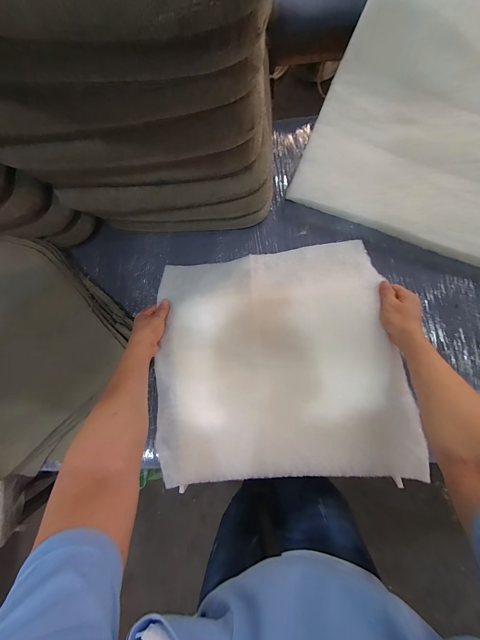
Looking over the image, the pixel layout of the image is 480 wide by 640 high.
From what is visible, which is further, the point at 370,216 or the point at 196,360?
the point at 370,216

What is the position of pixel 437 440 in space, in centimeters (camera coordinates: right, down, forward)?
(29.0, 17.6, 35.2)

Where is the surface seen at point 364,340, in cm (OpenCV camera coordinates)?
(26.1, 4.3, 50.3)

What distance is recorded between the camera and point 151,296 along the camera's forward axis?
634mm

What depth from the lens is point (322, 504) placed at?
0.509m

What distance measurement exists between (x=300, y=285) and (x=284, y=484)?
48.3cm

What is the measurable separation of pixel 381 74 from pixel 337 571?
0.928 m

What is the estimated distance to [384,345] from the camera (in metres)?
0.505

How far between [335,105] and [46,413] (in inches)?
40.97

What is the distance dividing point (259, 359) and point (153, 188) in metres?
0.405

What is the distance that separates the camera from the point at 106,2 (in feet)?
0.537

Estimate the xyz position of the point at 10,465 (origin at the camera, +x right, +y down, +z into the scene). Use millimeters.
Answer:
(-575, 364, 602)

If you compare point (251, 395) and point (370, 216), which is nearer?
point (251, 395)

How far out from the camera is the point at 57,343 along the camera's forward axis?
61.6cm

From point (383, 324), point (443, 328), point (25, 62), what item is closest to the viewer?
point (25, 62)

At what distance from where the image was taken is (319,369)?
521mm

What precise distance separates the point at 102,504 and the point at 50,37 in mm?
444

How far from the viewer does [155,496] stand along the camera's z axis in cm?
122.3

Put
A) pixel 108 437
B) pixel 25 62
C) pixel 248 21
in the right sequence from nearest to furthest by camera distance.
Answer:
pixel 248 21 → pixel 25 62 → pixel 108 437

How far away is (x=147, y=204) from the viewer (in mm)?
500

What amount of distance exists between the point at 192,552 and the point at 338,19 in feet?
6.331

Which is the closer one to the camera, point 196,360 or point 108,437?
point 108,437

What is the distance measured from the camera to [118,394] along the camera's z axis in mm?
392
